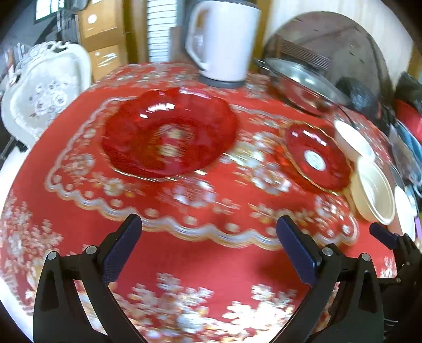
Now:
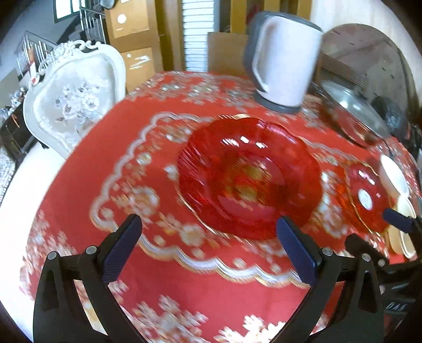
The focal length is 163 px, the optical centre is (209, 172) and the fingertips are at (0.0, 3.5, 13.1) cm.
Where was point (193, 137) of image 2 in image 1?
[119, 110]
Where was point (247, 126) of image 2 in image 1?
[170, 94]
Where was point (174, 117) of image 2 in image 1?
[121, 99]
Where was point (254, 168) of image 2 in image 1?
[178, 130]
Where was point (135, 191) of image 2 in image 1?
[79, 158]
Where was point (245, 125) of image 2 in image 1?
[169, 94]
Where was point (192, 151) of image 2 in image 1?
[117, 121]
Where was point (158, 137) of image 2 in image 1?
[104, 116]
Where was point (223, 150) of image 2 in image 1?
[148, 117]
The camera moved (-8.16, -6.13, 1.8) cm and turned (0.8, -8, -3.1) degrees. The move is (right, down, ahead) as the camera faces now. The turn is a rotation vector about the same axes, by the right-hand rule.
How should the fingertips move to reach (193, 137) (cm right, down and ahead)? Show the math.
In image 1: (119, 110)
Lens distortion: too large to triangulate
Estimated depth ≈ 22.5 cm
Right of the camera = (x - centre x) · depth / focal length = (193 - 209) · 22.5 / 163 = -2.2 cm
Down from the camera = (y - centre y) · depth / focal length = (137 - 172) · 22.5 / 163 = -4.8 cm
Offset = (right, down, depth) - fingertips = (-2.2, -4.8, 22.5) - (0.0, 3.5, 13.1) = (-2.2, -8.3, 9.4) cm
Between the fingers? no
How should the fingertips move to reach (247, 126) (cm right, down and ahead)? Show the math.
In image 1: (170, 94)
Lens distortion: too large to triangulate
Estimated depth ≈ 24.4 cm
Right of the camera ≈ 6.0 cm
Down from the camera ≈ -7.3 cm
Offset = (right, down, depth) - fingertips = (6.0, -7.3, 24.4) - (0.0, 3.5, 13.1) = (6.0, -10.8, 11.3) cm
Between the fingers? no
